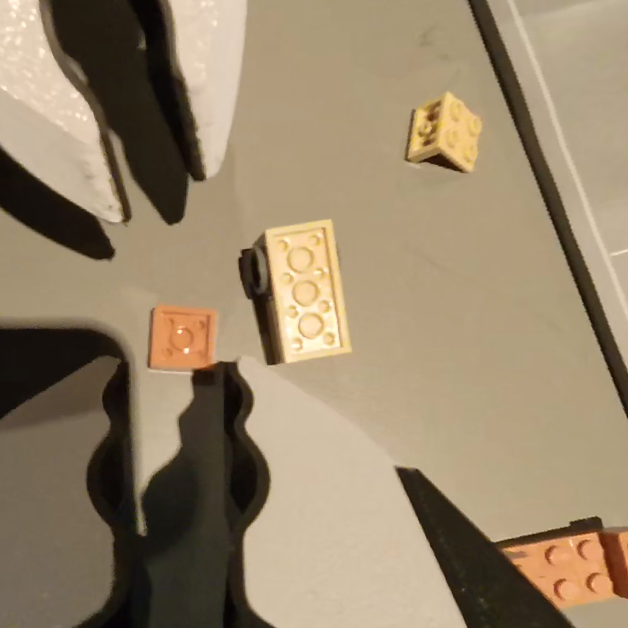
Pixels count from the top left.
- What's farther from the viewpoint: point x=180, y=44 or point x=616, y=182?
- Farther: point x=616, y=182
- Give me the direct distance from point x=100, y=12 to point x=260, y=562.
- Just about 164 mm.
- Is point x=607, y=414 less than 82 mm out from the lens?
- no
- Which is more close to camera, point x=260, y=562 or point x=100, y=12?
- Should be point x=260, y=562.
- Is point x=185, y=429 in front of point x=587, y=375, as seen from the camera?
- yes
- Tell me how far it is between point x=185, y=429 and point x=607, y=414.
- Best guess: 113 mm.
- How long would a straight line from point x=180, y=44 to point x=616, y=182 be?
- The distance is about 132 mm.
